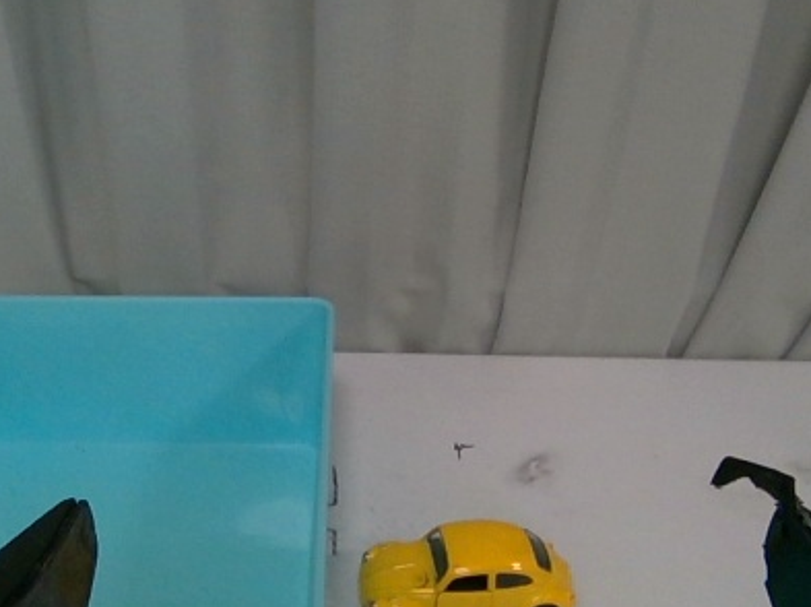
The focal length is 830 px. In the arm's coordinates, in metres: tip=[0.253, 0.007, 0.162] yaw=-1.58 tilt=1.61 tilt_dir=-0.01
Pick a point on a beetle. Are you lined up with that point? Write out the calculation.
Beetle: at (467, 581)
Going straight down, the gripper lands: below the picture
Gap right in the picture ≈ 0.055 m
Gap up in the picture ≈ 0.206 m
Picture right, in the arm's axes = (cos(yaw), sin(yaw)) = (cos(-1.58), sin(-1.58)) = (-0.009, -1.000)
Picture up, in the arm's axes = (-sin(yaw), cos(yaw)) = (1.000, -0.009)
Move = gap right × picture right + gap up × picture up = 0.055 × (-0.009, -1.000) + 0.206 × (1.000, -0.009) = (0.206, -0.057) m
Target = tip + move = (0.253, 0.007) + (0.206, -0.057) = (0.459, -0.050) m
Length of the move = √(0.206² + (-0.057)²) = 0.214 m
Lined up (within 0.02 m)? 0.214 ≥ 0.02, so no
